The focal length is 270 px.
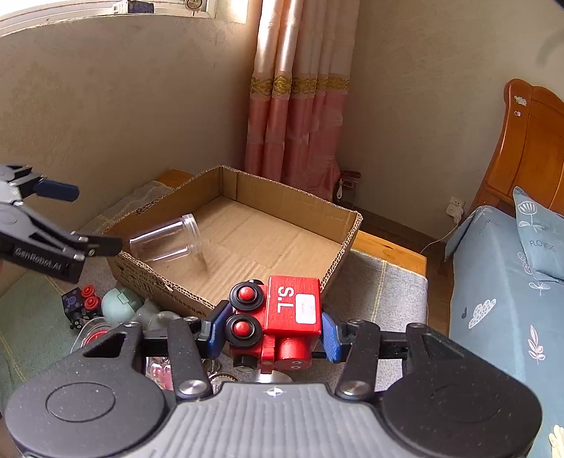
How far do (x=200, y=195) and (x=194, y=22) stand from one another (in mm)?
396

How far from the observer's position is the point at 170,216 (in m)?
0.39

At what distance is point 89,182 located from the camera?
392 mm

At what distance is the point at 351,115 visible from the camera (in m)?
1.24

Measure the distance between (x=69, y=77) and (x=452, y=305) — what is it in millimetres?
1248

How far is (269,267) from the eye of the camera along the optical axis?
1.186ft

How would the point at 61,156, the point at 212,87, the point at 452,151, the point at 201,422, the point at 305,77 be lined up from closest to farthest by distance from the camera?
1. the point at 201,422
2. the point at 61,156
3. the point at 212,87
4. the point at 305,77
5. the point at 452,151

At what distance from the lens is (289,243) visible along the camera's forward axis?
406mm

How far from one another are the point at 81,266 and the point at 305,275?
0.896ft

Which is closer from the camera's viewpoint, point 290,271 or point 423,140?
point 290,271

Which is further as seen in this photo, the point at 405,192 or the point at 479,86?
the point at 405,192

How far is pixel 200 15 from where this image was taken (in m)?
0.45

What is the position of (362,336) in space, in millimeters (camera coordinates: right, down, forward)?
(27, 35, 84)

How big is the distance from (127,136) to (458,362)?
552 millimetres

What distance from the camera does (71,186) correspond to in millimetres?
224

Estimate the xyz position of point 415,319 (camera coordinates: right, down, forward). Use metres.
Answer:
(0.185, 0.122, 0.330)

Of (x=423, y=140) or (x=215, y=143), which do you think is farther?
(x=423, y=140)

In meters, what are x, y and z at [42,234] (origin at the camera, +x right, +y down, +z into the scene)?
(-0.153, 0.000, 0.126)

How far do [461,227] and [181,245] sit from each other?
1.18 metres

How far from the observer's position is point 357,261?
41.1 cm

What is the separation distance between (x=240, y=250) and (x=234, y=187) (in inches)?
5.21

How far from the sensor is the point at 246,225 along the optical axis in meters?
0.43

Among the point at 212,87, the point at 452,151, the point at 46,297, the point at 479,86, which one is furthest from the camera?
the point at 452,151
